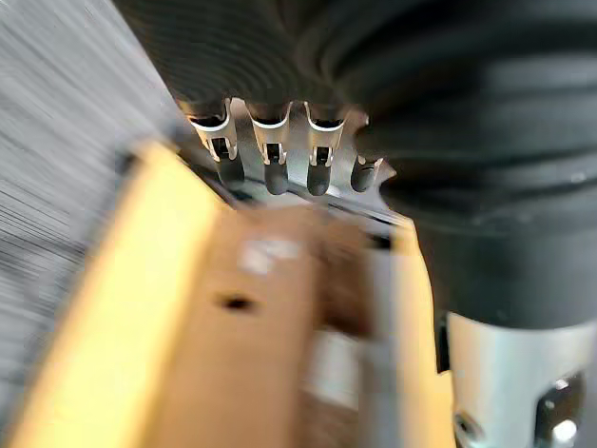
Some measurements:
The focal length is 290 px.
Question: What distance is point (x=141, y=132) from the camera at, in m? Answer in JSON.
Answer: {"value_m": 0.78}

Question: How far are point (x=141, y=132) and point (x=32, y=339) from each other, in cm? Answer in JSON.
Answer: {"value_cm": 52}

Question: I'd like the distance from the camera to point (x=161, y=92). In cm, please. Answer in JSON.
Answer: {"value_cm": 85}

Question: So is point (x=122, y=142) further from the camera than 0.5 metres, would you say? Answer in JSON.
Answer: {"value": true}

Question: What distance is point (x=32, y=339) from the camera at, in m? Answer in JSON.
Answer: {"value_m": 0.54}

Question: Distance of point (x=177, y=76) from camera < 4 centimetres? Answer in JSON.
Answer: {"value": false}

